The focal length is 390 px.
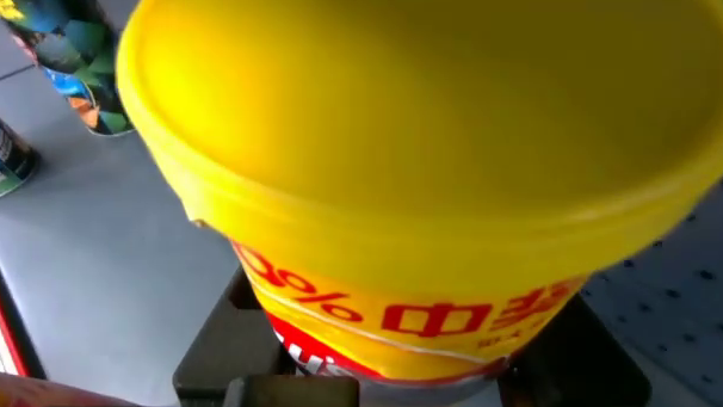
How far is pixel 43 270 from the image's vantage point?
0.917 ft

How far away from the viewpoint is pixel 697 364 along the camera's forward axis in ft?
0.77

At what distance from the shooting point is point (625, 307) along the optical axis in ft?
0.81

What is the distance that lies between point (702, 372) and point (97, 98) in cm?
46.6

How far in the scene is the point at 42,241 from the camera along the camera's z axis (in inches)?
11.58

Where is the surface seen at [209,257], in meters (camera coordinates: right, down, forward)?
(-0.115, 0.041, 0.289)

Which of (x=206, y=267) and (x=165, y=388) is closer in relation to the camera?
(x=165, y=388)

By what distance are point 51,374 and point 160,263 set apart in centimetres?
9.0

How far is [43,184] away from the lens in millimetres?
328

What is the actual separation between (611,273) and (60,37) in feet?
1.32

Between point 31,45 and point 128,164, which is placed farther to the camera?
point 128,164

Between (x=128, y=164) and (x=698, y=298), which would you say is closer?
(x=698, y=298)

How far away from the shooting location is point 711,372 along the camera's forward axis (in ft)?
0.75

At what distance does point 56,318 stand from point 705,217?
0.38 meters

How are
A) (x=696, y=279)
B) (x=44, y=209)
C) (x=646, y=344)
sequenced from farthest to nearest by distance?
(x=44, y=209) > (x=646, y=344) > (x=696, y=279)

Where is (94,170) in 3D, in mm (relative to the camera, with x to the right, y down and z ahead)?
(-236, -29, 339)

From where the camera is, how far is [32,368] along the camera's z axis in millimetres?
240

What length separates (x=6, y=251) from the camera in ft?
0.94

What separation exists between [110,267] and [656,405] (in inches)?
14.79

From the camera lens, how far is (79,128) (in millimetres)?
369

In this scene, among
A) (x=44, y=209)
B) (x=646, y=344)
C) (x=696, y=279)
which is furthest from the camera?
(x=44, y=209)

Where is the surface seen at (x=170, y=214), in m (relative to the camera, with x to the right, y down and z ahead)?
(-0.156, 0.009, 0.312)

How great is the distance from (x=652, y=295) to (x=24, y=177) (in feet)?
1.55
